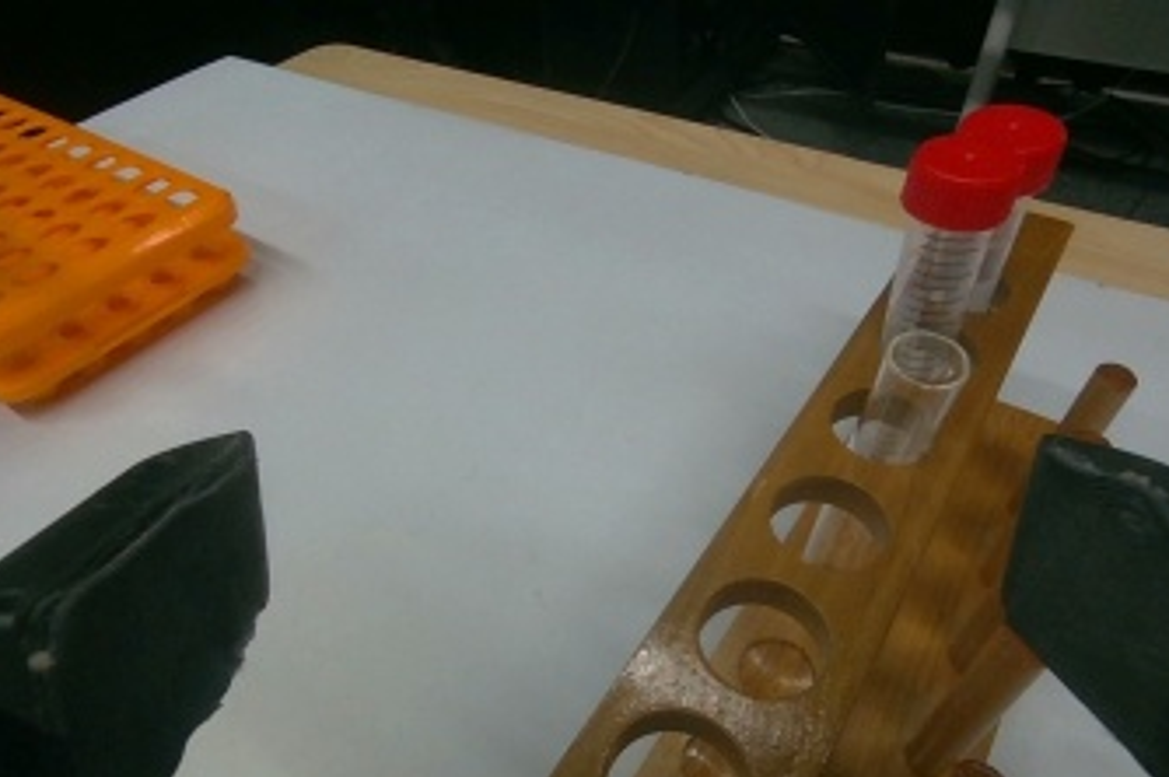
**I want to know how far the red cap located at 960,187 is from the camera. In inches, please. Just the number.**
5.7

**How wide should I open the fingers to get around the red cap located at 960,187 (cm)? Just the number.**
2.0

